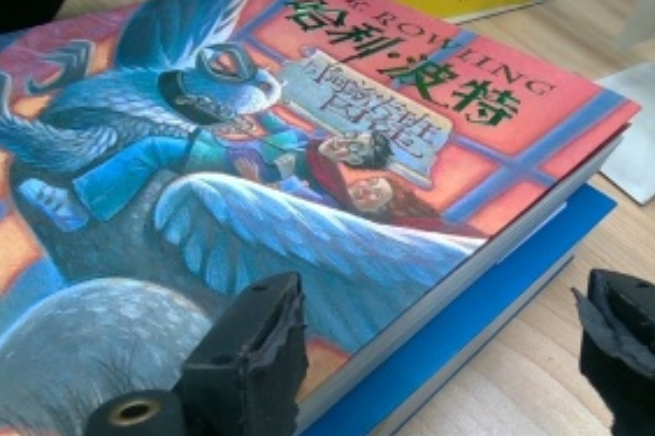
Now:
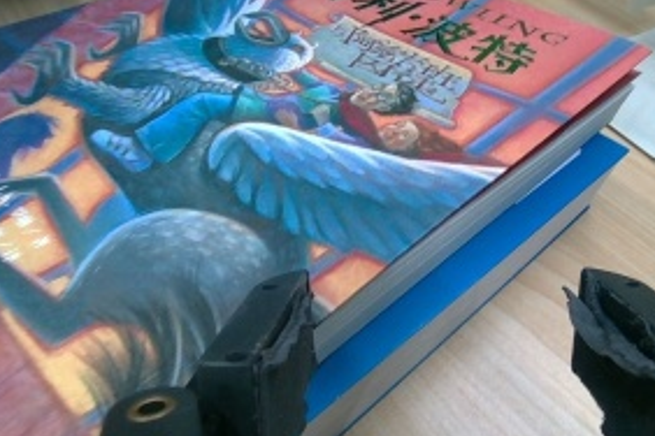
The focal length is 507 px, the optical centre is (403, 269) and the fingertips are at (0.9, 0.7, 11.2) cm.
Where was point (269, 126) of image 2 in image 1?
[227, 177]
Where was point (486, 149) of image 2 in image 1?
[465, 216]
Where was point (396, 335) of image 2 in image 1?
[359, 423]
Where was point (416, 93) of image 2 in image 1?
[391, 145]
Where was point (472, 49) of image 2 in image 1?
[453, 95]
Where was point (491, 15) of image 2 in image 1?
[474, 56]
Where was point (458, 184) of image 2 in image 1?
[434, 257]
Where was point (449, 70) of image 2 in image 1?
[428, 119]
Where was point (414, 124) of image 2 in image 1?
[388, 181]
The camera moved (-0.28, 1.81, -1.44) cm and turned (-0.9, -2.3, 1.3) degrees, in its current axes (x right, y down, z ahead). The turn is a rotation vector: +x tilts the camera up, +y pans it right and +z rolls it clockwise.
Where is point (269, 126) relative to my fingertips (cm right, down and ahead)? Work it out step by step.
In image 1: (227, 177)
Lens distortion: small
Without the rotation = (227, 177) rotated by (0.9, 2.3, -1.3) degrees = (247, 174)
Disparity in y = 174 - 126 = 48 px
Pixels from centre = 174 - 269 = -95 px
Depth = (focal length × move down - pixels from centre × move ahead) / disparity = (507 × 1.81 - (-95) × (-1.44)) / 48 = (917.67 - 136.8) / 48 = 780.87 / 48 = 16.3 cm
Right of the camera = (x - centre x) × depth / focal length = (269 - 403) × 16.3 / 507 = -4.3 cm
Down from the camera = (y - centre y) × depth / focal length = (126 - 269) × 16.3 / 507 = -4.6 cm
Offset = (right, down, depth) - fingertips = (-4.3, -4.6, 16.3) - (0.9, 0.7, 11.2) = (-5.2, -5.3, 5.1) cm
Is that point where the fingertips would close? no
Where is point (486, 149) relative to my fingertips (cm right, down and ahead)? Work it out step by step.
In image 1: (465, 216)
Lens distortion: small
Without the rotation = (465, 216) rotated by (0.9, 2.3, -1.3) degrees = (485, 206)
Disparity in y = 206 - 149 = 57 px
Pixels from centre = 206 - 269 = -63 px
Depth = (focal length × move down - pixels from centre × move ahead) / disparity = (507 × 1.81 - (-63) × (-1.44)) / 57 = (917.67 - 90.72) / 57 = 826.95 / 57 = 14.5 cm
Right of the camera = (x - centre x) × depth / focal length = (486 - 403) × 14.5 / 507 = 2.4 cm
Down from the camera = (y - centre y) × depth / focal length = (149 - 269) × 14.5 / 507 = -3.4 cm
Offset = (right, down, depth) - fingertips = (2.4, -3.4, 14.5) - (0.9, 0.7, 11.2) = (1.5, -4.1, 3.3) cm
Is that point where the fingertips would close? no
